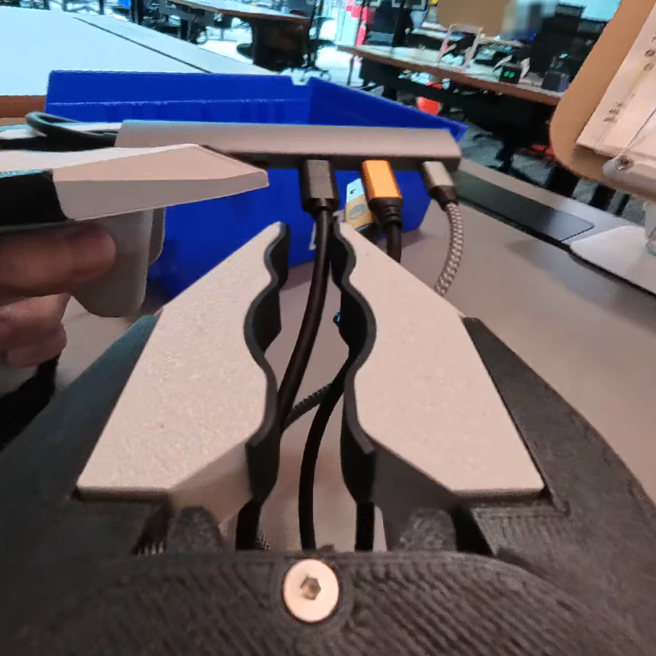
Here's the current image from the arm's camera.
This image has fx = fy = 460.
Please tell me the depth of the slim bar-shaped hub at (290,141) as seen from the camera. (in meters) Number only. Answer: 0.153
Please tell me the depth of the blue plastic bin at (236,98) as seen from the camera. (in meters) Number only. Answer: 0.446
Please tell me the depth of the bench at (654,402) as seen from the camera. (in meters) Number only. Answer: 0.299
Please tell me the depth of the surface at (2,467) as seen from the camera. (in meters) Number only. Answer: 0.067
Please tell me the depth of the surface at (364,525) as seen from the camera. (in meters) Number only. Answer: 0.187
Please tell me the depth of the surface at (132,481) as seen from the camera. (in meters) Number only. Answer: 0.067
Find out if the surface at (45,140) is farther than 0.2 metres from the camera
Return a boolean. Answer: false
What is the direct line distance between the blue plastic bin at (236,98) and the slim bar-shaped hub at (290,141)? (in meters) Number only. Answer: 0.350
